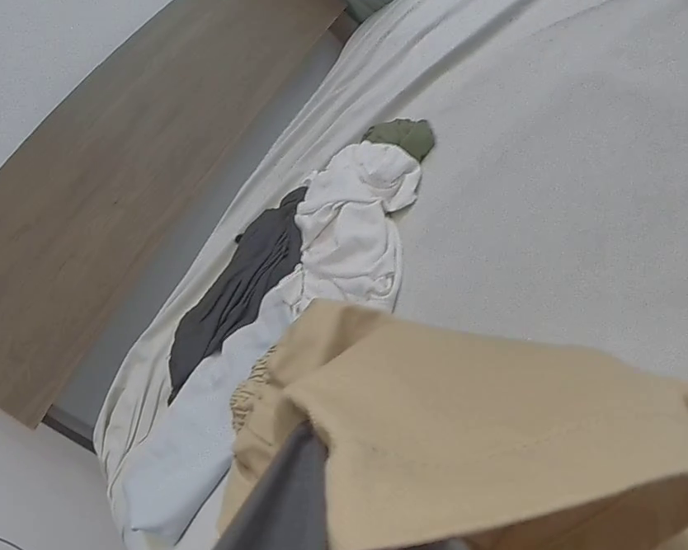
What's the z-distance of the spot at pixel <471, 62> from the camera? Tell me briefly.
52.9 centimeters, roughly.
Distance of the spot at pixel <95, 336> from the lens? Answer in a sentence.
It's roughly 86.4 centimeters from the lens.
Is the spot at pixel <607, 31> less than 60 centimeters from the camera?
yes
